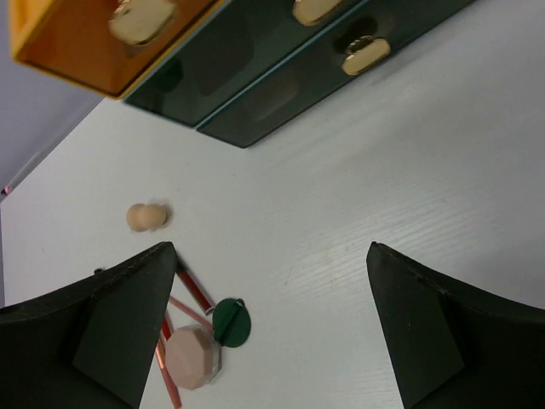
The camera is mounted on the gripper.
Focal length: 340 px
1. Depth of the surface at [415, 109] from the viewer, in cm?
It's 29 cm away.
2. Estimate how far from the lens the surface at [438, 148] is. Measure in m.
0.28 m or so.
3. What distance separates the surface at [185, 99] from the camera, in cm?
It's roughly 28 cm from the lens.
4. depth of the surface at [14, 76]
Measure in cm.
Approximately 54 cm.
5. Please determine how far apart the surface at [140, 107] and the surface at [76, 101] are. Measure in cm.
Estimated: 46 cm.
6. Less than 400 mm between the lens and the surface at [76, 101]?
no
